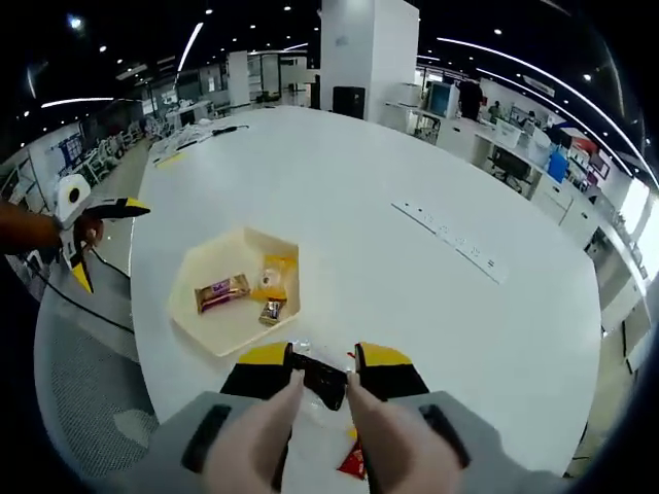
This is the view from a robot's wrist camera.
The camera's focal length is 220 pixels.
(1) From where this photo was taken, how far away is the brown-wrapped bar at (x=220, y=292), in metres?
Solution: ~0.272 metres.
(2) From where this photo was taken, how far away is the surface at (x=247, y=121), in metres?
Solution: ~1.113 metres.
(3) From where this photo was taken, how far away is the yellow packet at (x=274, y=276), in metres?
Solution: ~0.292 metres.
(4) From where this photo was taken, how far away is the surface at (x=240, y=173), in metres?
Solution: ~0.573 metres.
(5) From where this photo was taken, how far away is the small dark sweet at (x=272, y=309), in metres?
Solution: ~0.270 metres.
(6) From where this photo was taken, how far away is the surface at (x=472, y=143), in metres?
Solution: ~1.618 metres.
